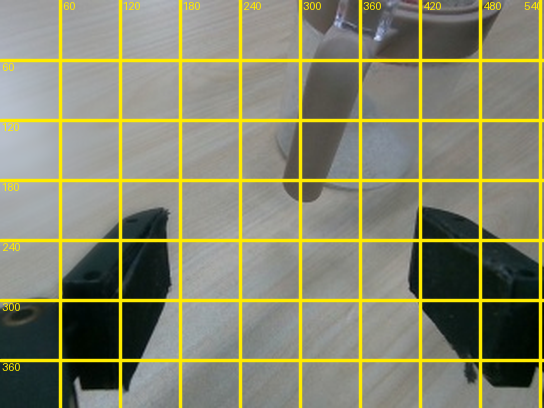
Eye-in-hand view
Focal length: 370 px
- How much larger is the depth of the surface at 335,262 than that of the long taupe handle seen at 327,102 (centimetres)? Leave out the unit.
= 4.8
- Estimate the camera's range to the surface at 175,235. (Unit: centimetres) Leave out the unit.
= 16.9
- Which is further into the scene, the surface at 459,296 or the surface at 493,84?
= surface at 493,84
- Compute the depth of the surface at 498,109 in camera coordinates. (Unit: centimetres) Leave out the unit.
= 26.3
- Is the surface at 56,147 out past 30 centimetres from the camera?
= No.
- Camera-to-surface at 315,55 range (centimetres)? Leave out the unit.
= 11.9
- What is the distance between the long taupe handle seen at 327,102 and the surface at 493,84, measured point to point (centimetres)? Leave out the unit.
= 22.7
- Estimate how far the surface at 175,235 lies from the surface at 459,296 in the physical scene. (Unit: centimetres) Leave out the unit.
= 12.7
